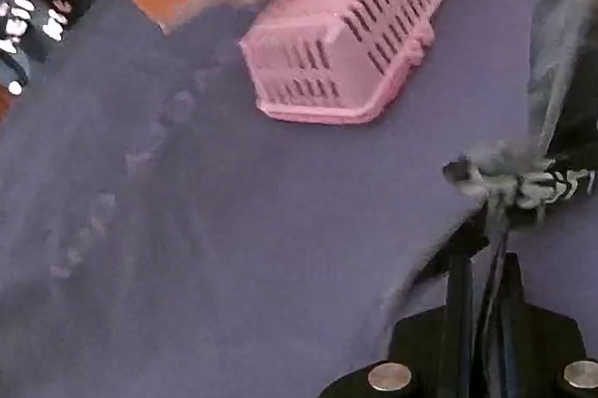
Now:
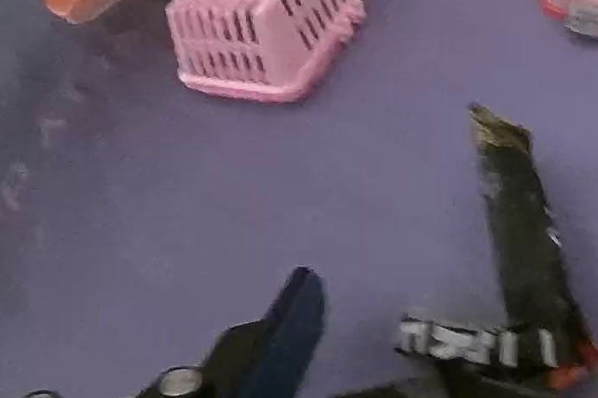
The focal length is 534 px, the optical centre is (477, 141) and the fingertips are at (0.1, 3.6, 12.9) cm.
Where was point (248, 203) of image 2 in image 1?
[327, 223]
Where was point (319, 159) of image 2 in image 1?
[395, 178]
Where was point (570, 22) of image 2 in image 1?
out of view
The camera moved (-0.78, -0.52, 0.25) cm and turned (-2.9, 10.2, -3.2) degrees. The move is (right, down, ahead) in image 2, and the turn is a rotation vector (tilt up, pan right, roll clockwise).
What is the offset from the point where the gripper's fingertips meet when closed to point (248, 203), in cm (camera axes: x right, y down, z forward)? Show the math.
In image 1: (327, 223)
Lens distortion: too large to triangulate
Depth ≈ 15.9 cm
Right of the camera ≈ -7.4 cm
Down from the camera ≈ 2.0 cm
Offset = (right, down, depth) − fingertips = (-7.4, 2.0, 15.9) − (0.1, 3.6, 12.9) = (-7.5, -1.6, 3.0) cm
Would the fingertips close on that exact spot? no
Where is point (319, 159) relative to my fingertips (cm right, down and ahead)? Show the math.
In image 1: (395, 178)
Lens distortion: too large to triangulate
Depth ≈ 16.6 cm
Right of the camera ≈ -5.1 cm
Down from the camera ≈ 0.6 cm
Offset = (right, down, depth) − fingertips = (-5.1, 0.6, 16.6) − (0.1, 3.6, 12.9) = (-5.2, -3.0, 3.7) cm
Would the fingertips close on that exact spot? no
